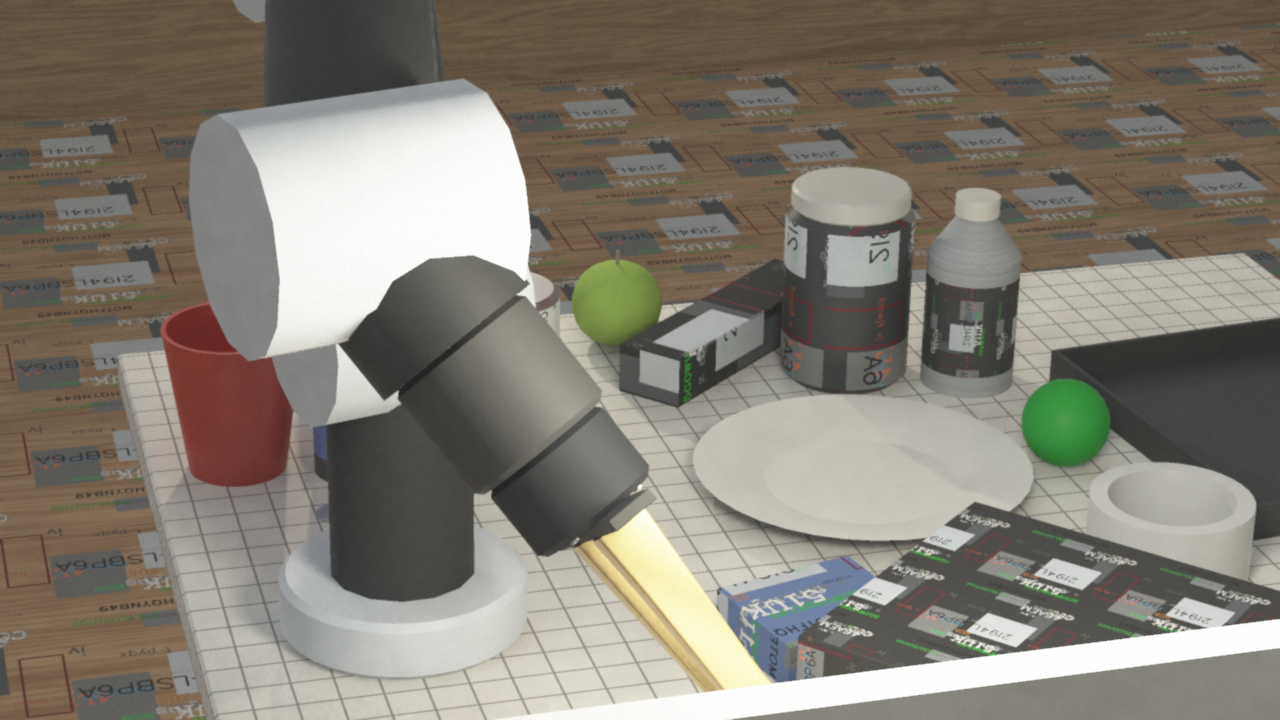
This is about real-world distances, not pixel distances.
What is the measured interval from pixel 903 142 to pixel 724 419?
10.631 feet

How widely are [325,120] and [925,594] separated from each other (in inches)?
17.83

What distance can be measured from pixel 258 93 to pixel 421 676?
12.206 feet

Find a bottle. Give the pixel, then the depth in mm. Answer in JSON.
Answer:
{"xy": [971, 301], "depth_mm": 1870}

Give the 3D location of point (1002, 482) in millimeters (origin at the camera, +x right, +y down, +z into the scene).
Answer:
(227, 77, 1748)

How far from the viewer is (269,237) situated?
1158 millimetres

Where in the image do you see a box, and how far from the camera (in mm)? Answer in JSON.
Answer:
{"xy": [706, 340], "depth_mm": 1892}

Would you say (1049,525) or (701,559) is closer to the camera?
(1049,525)

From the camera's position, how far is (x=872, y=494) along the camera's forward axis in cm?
174.9

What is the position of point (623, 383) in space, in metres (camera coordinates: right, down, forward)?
(-0.011, 0.016, 1.894)

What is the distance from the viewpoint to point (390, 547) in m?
1.53

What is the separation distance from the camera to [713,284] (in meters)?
4.36

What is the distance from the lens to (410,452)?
1510 millimetres

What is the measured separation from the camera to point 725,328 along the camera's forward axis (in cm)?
191.2

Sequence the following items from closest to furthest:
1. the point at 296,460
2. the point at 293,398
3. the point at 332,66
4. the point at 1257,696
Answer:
the point at 1257,696
the point at 332,66
the point at 293,398
the point at 296,460

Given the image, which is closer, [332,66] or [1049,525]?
[332,66]

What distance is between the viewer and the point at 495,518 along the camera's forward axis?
1719mm

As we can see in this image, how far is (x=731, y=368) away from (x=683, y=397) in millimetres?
60

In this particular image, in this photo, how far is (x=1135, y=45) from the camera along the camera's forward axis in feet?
18.32
